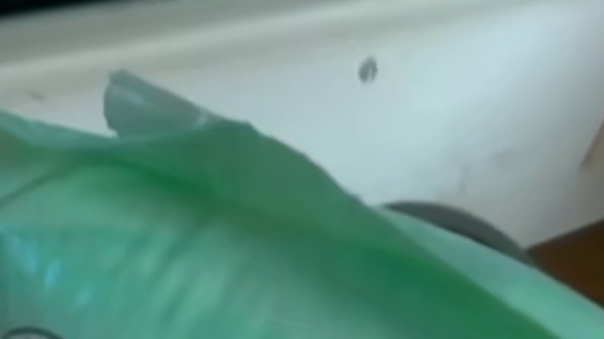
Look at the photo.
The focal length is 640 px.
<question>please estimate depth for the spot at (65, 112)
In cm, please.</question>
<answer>38.9 cm.</answer>
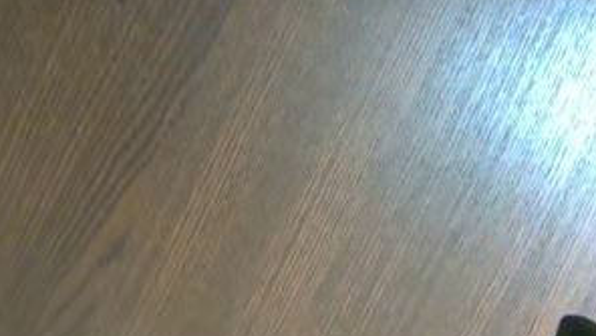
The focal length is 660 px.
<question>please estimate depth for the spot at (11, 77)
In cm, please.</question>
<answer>27.8 cm.</answer>
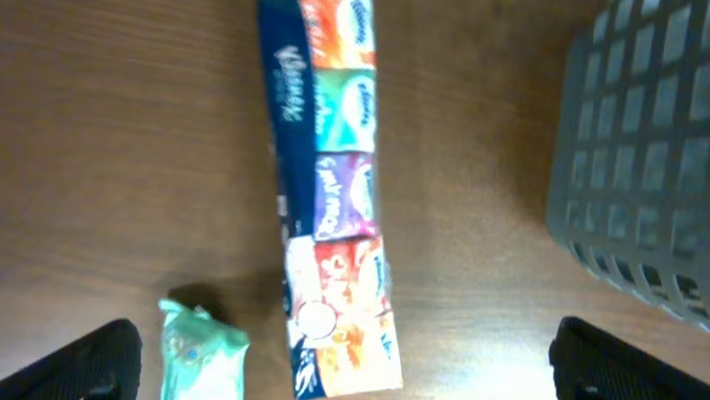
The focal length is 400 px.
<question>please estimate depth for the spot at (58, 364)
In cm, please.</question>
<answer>6.8 cm.</answer>
